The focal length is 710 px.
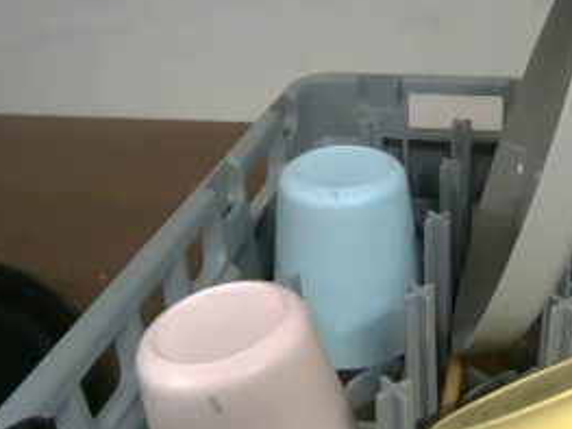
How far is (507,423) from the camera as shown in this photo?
6.89 inches

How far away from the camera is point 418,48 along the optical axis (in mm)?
586

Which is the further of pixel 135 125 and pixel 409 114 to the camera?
pixel 135 125

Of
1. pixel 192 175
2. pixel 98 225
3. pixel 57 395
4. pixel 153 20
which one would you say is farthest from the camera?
pixel 153 20

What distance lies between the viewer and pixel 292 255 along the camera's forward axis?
314 millimetres

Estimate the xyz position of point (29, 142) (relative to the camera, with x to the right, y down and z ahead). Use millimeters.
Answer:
(-228, -66, 682)

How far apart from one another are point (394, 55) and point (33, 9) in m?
0.337

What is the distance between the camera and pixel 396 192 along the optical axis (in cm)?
30.3

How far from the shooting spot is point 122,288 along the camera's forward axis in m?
0.271

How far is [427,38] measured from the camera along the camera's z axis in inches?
22.76

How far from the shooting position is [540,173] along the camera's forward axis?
8.57 inches

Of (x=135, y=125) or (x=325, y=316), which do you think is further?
(x=135, y=125)

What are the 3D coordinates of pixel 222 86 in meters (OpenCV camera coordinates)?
(-0.055, -0.118, 0.661)

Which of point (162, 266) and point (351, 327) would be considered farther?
point (351, 327)

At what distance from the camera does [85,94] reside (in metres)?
0.711

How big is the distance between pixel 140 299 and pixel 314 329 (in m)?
0.075

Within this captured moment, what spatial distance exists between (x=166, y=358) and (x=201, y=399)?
0.019 metres

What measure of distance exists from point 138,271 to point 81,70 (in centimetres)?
46.9

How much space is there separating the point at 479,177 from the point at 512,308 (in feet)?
0.646

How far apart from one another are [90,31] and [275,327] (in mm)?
522

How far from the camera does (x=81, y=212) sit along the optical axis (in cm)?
55.1

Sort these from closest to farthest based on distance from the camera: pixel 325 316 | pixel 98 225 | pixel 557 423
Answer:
1. pixel 557 423
2. pixel 325 316
3. pixel 98 225

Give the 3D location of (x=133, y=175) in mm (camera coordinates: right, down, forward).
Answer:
(-120, -32, 599)
